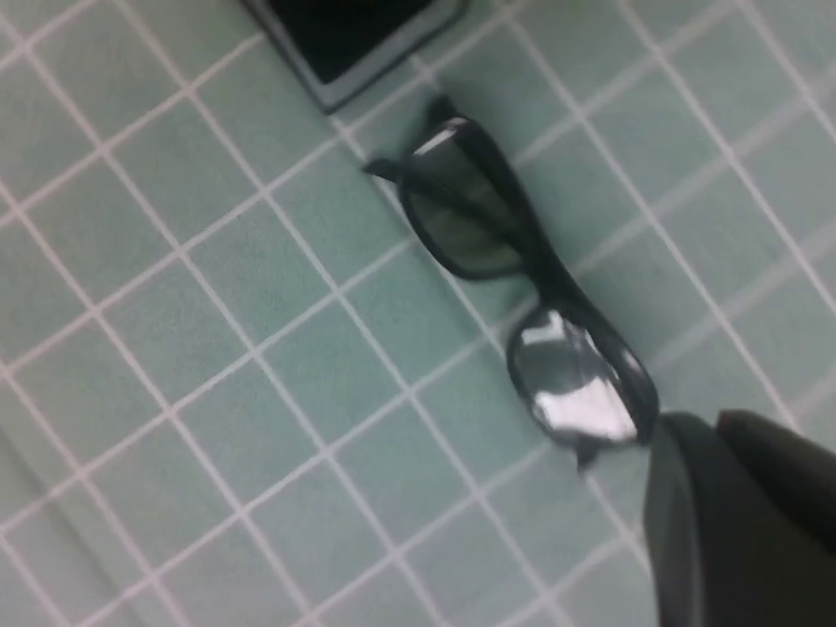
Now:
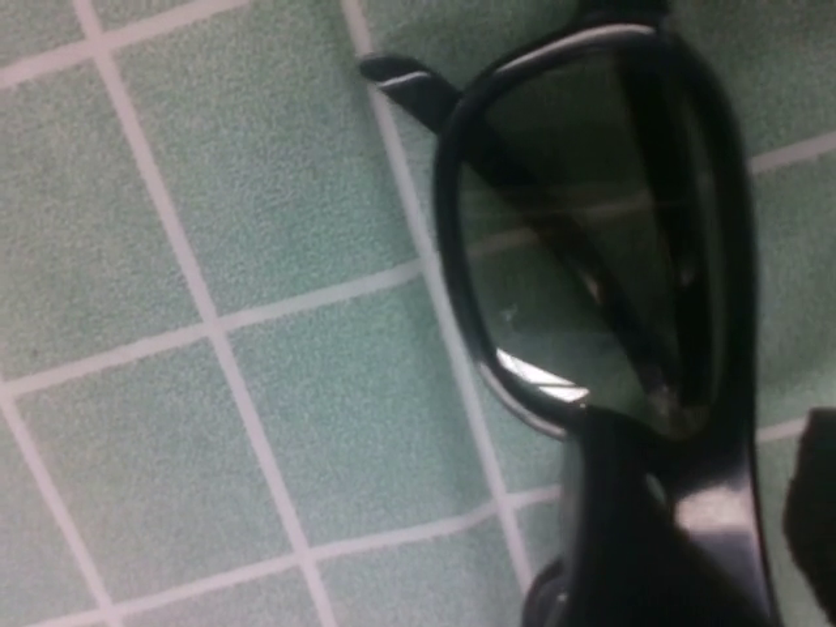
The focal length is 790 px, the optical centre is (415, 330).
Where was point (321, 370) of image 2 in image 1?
[386, 298]
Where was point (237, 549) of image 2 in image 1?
[374, 399]
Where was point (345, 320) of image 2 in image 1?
[389, 272]
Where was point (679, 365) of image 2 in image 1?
[534, 240]
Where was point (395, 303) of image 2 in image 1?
[408, 258]
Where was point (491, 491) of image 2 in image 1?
[480, 332]
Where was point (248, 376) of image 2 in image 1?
[356, 312]
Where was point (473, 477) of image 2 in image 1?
[469, 327]
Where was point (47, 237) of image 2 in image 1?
[257, 276]
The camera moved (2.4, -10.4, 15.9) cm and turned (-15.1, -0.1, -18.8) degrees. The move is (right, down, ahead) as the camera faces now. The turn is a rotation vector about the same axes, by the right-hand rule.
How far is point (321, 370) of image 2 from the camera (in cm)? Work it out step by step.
Same point in image 1: (386, 298)
Lens distortion: small
Without the rotation = (386, 298) rotated by (15.1, 0.1, 18.8) degrees = (434, 78)
Shift in y = 78 - 370 = -292 px
Pixels from centre = 78 - 330 = -252 px
Depth = (focal length × move down - pixels from centre × move ahead) / shift = (790 × (-10.4) - (-252) × 15.9) / (-292) = (-8216 - (-4006.8)) / (-292) = -4209.2 / (-292) = 14.4 cm
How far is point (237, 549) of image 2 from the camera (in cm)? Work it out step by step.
Same point in image 1: (374, 399)
Lens distortion: small
Without the rotation = (374, 399) rotated by (15.1, 0.1, 18.8) degrees = (389, 176)
Shift in y = 176 - 549 = -373 px
Pixels from centre = 176 - 330 = -154 px
Depth = (focal length × move down - pixels from centre × move ahead) / shift = (790 × (-10.4) - (-154) × 15.9) / (-373) = (-8216 - (-2448.6)) / (-373) = -5767.4 / (-373) = 15.5 cm
